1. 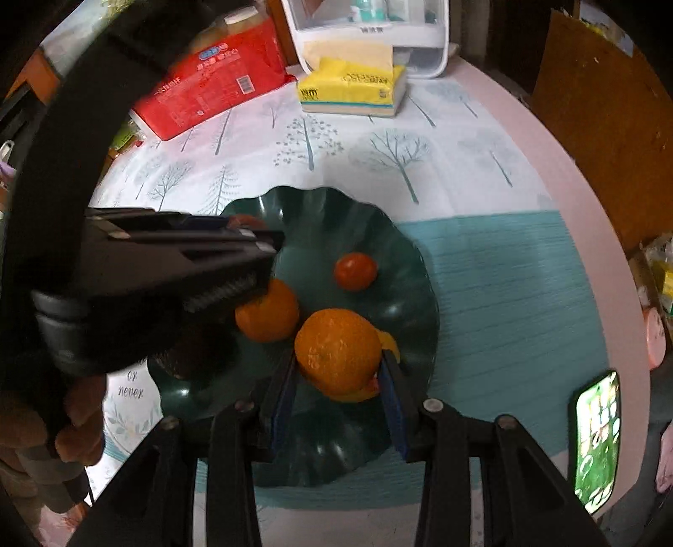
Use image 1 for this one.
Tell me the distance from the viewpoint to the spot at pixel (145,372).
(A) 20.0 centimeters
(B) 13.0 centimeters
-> (A) 20.0 centimeters
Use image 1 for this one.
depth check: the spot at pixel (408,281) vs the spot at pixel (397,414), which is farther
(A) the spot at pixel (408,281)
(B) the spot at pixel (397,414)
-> (A) the spot at pixel (408,281)
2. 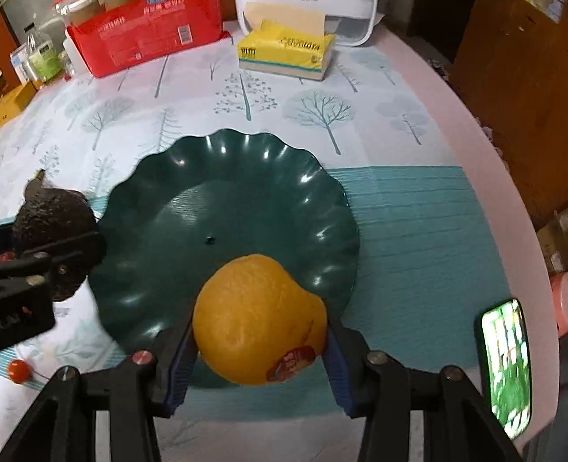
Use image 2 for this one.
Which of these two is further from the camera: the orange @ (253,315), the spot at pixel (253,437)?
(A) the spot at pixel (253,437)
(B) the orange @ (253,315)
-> (A) the spot at pixel (253,437)
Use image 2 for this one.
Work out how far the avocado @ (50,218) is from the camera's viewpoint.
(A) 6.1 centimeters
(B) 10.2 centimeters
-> (B) 10.2 centimeters
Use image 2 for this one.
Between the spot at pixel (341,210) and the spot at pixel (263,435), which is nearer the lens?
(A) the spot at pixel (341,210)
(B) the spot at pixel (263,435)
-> (B) the spot at pixel (263,435)
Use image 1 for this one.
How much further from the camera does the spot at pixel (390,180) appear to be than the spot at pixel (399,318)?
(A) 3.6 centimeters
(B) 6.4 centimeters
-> (B) 6.4 centimeters
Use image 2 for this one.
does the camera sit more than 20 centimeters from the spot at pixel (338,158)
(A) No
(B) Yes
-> (B) Yes
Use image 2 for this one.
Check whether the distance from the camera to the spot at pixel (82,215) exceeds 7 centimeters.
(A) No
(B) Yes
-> (B) Yes
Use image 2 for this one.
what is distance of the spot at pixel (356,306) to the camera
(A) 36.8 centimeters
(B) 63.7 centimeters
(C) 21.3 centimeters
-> (C) 21.3 centimeters
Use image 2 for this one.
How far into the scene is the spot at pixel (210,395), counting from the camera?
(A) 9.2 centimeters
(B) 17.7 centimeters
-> (B) 17.7 centimeters
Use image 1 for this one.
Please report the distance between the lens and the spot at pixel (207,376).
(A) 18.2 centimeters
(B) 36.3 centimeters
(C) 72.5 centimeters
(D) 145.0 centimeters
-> (A) 18.2 centimeters
